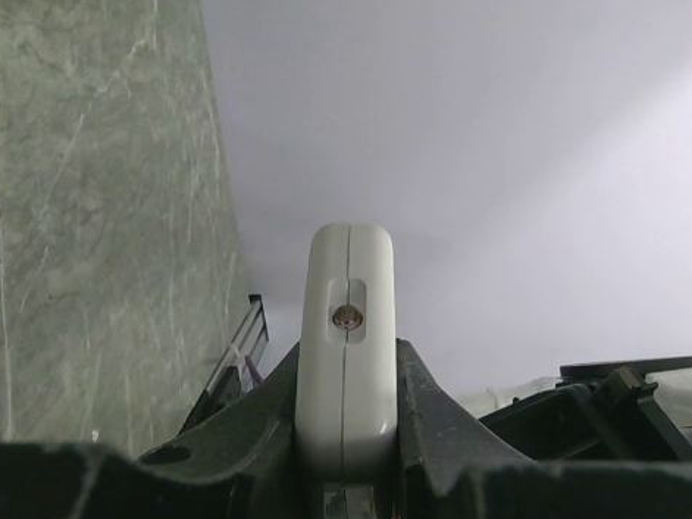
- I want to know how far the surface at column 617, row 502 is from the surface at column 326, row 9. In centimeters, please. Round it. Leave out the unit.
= 76
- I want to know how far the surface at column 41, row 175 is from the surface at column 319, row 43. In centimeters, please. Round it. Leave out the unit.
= 47
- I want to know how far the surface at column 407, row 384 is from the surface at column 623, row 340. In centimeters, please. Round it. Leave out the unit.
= 88
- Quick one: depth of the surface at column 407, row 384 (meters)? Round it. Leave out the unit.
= 0.11
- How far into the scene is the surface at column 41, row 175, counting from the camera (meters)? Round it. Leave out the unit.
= 0.34
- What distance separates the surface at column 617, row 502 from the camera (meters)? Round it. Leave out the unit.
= 0.03
